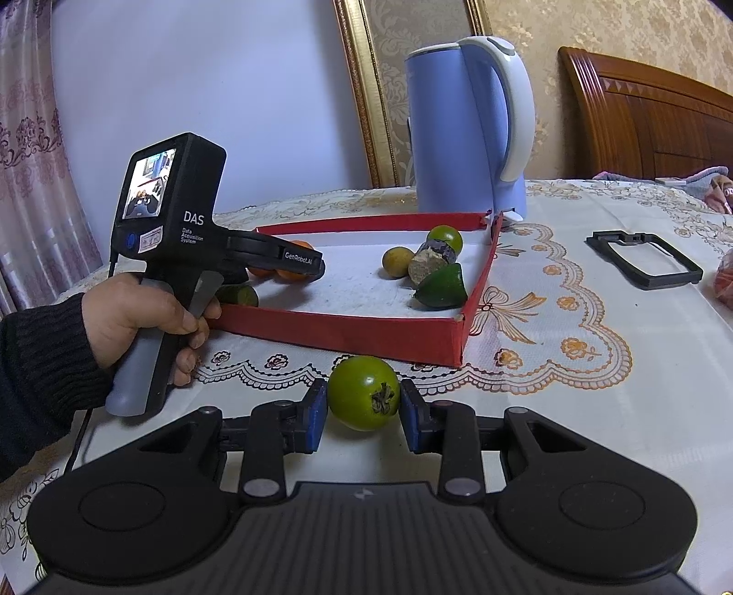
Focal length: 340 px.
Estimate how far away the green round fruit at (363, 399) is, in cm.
13.6
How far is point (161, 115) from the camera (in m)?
0.92
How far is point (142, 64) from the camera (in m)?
0.82
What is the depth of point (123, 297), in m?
0.18
